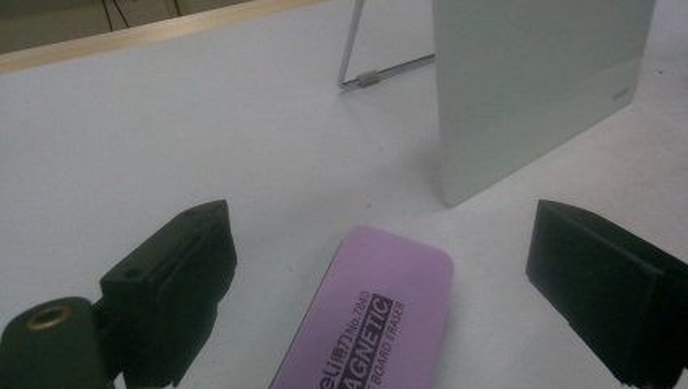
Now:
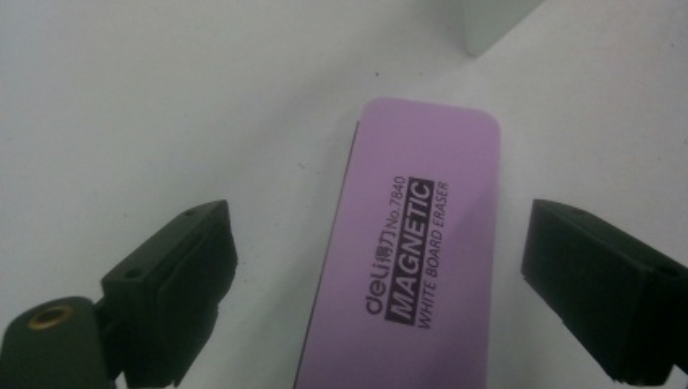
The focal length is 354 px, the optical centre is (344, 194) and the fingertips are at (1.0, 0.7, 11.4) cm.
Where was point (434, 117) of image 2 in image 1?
[403, 248]
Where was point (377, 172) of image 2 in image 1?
[348, 284]
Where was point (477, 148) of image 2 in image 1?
[434, 280]
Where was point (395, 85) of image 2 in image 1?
[380, 217]
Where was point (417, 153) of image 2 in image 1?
[384, 274]
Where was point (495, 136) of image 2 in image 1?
[450, 274]
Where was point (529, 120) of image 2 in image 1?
[488, 267]
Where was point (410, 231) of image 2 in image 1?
[365, 339]
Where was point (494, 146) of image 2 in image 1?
[447, 281]
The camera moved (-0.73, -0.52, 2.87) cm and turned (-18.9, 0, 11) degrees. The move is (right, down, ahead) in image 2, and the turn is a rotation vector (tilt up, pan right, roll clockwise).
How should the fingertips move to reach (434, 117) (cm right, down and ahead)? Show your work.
In image 1: (403, 248)
Lens distortion: small
Without the rotation = (403, 248) rotated by (18.9, 0, -11) degrees = (402, 118)
Parallax in x = 402 - 434 = -32 px
Pixels from centre = 402 - 344 = 58 px
Depth = (focal length * move right - pixels from centre * move ahead) / parallax = (354 * (-0.73) - 58 * 2.87) / (-32) = (-258.42 - 166.46) / (-32) = -424.88 / (-32) = 13.3 cm
Right of the camera = (x - centre x) * depth / focal length = (434 - 344) * 13.3 / 354 = 3.4 cm
Down from the camera = (y - centre y) * depth / focal length = (117 - 194) * 13.3 / 354 = -2.9 cm
Offset = (right, down, depth) - fingertips = (3.4, -2.9, 13.3) - (1.0, 0.7, 11.4) = (2.4, -3.6, 1.9) cm
Between the fingers? no
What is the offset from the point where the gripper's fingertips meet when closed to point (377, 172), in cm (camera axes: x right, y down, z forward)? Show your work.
In image 1: (348, 284)
Lens distortion: small
Without the rotation = (348, 284) rotated by (18.9, 0, -11) degrees = (353, 164)
Parallax in x = 353 - 377 = -24 px
Pixels from centre = 353 - 344 = 9 px
Depth = (focal length * move right - pixels from centre * move ahead) / parallax = (354 * (-0.73) - 9 * 2.87) / (-24) = (-258.42 - 25.83) / (-24) = -284.25 / (-24) = 11.8 cm
Right of the camera = (x - centre x) * depth / focal length = (377 - 344) * 11.8 / 354 = 1.1 cm
Down from the camera = (y - centre y) * depth / focal length = (172 - 194) * 11.8 / 354 = -0.7 cm
Offset = (right, down, depth) - fingertips = (1.1, -0.7, 11.8) - (1.0, 0.7, 11.4) = (0.1, -1.4, 0.4) cm
Between the fingers? maybe
